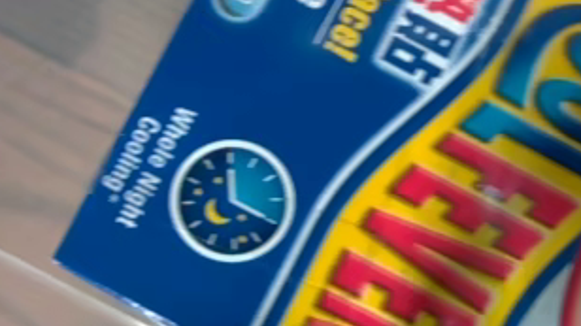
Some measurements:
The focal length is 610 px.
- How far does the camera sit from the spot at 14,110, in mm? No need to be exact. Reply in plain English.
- The spot at 14,110 is at a depth of 202 mm.
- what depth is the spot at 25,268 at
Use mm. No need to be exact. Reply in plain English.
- The depth at the spot at 25,268 is 227 mm.
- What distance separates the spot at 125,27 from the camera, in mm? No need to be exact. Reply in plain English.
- The photo places the spot at 125,27 at a depth of 178 mm.
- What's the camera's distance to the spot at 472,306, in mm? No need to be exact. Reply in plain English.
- The estimated depth of the spot at 472,306 from the camera is 99 mm.
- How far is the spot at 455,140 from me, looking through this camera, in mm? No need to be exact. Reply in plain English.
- The depth of the spot at 455,140 is 102 mm.
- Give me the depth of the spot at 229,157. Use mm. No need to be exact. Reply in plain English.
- Seen from the camera, the spot at 229,157 lies at a depth of 107 mm.
